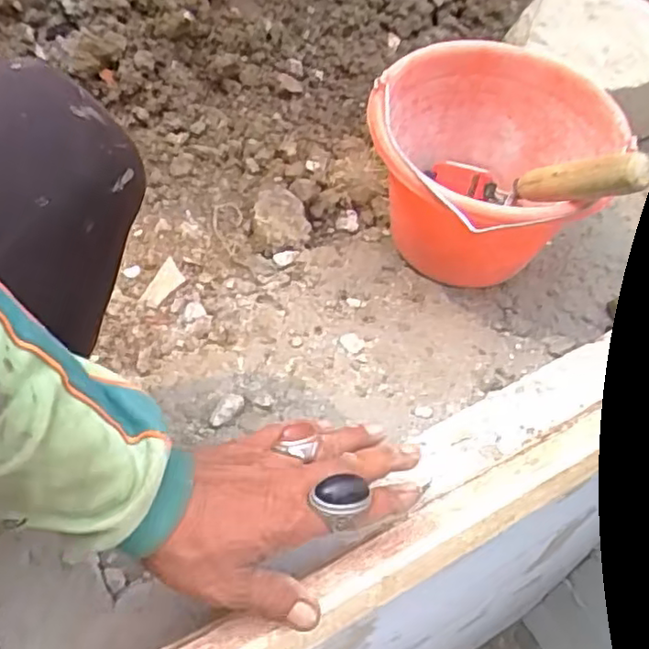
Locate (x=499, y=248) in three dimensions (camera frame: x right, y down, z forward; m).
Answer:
(0.174, -0.075, 0.664)

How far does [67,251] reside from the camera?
14.13 inches

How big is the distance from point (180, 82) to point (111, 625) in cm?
58.3

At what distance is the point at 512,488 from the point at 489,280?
0.274m

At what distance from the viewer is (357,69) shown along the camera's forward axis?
85.8 centimetres

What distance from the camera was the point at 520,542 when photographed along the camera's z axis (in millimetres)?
849

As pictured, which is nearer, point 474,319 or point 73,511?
point 73,511

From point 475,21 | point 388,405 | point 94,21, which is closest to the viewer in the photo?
point 388,405

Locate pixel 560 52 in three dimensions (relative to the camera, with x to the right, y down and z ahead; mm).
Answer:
(280, -322, 792)

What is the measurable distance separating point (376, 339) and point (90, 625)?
350 mm

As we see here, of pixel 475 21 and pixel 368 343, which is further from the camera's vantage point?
pixel 475 21

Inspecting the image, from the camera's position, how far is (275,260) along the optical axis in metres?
0.717

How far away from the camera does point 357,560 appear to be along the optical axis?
43.9 cm

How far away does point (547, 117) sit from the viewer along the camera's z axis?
2.321ft

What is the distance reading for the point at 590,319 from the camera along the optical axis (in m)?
0.690

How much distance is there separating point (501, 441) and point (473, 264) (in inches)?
7.78

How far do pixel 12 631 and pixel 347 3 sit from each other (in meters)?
0.785

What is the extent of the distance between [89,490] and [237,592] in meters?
0.103

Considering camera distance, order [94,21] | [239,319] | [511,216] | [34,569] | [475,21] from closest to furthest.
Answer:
[34,569], [511,216], [239,319], [94,21], [475,21]

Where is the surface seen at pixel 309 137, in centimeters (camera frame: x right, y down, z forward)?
(-1.8, -22.5, 80.7)

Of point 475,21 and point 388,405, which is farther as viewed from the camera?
point 475,21

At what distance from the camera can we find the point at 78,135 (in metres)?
0.341

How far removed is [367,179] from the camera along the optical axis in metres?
0.777
